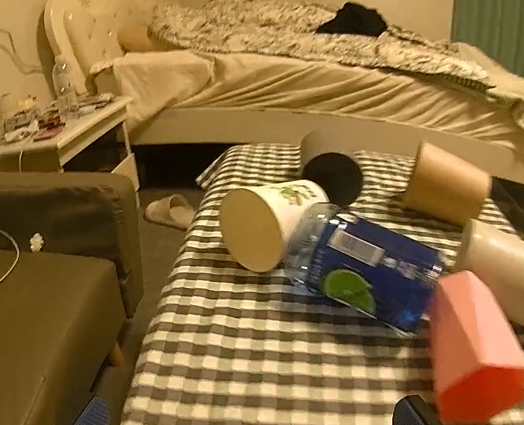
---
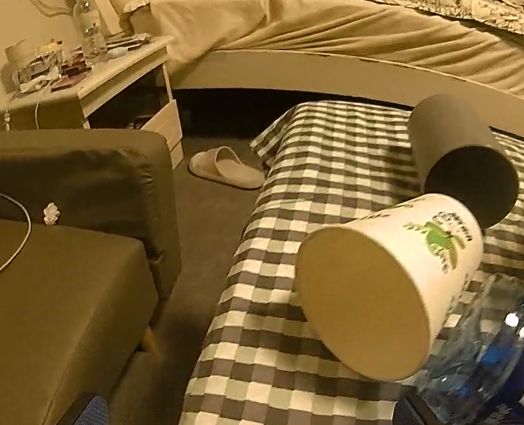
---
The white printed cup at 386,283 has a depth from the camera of 119 mm.
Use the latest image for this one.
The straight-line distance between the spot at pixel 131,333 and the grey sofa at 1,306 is 230 mm.
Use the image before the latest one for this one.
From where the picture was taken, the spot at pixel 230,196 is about 294 mm away.
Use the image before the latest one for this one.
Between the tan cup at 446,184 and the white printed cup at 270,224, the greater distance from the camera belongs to the tan cup.
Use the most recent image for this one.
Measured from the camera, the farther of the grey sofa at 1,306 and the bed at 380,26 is the bed.
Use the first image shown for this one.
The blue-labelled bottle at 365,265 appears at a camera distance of 228 mm.
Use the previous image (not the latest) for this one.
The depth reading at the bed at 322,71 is 1202 mm.
